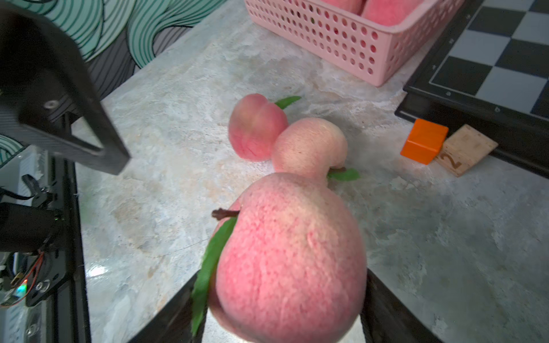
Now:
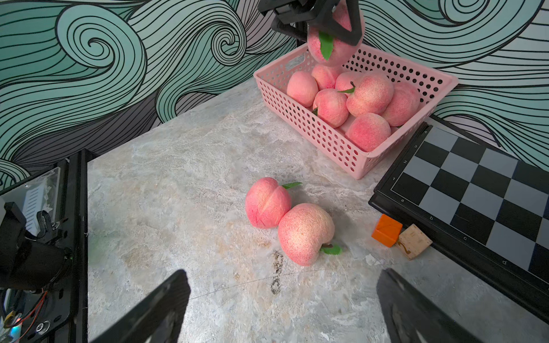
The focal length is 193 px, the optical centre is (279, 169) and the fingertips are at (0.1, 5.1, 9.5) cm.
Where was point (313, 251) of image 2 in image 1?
[318, 174]
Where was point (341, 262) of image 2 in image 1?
[360, 191]
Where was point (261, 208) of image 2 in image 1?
[246, 131]
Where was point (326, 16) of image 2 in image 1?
out of view
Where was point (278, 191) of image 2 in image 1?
[267, 107]
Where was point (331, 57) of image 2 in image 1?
out of view
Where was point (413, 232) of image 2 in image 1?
[466, 135]
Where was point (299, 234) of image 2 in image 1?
[297, 153]
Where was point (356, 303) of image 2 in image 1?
[382, 238]
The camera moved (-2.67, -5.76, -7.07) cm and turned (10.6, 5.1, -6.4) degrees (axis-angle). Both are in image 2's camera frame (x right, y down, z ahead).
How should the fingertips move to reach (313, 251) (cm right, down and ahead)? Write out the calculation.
Match in image 1: (318, 174)
Lens distortion: small, but non-square pixels can throw off triangulation
Depth ≈ 24.5 cm
Right of the camera ≈ 4.4 cm
Down from the camera ≈ 9.7 cm
Offset = (right, down, depth) - fingertips = (4.4, 9.7, 24.5) - (0.1, 5.1, 9.5) = (4.3, 4.6, 15.0) cm
Is that point where the fingertips would close? no
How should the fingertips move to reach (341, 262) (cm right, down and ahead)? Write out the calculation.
Match in image 1: (360, 191)
Lens distortion: small, but non-square pixels can throw off triangulation
Depth ≈ 28.5 cm
Right of the camera ≈ 9.2 cm
Down from the camera ≈ 12.8 cm
Offset = (right, down, depth) - fingertips = (9.2, 12.8, 28.5) - (0.1, 5.1, 9.5) = (9.1, 7.7, 19.0) cm
Is that point where the fingertips would close? no
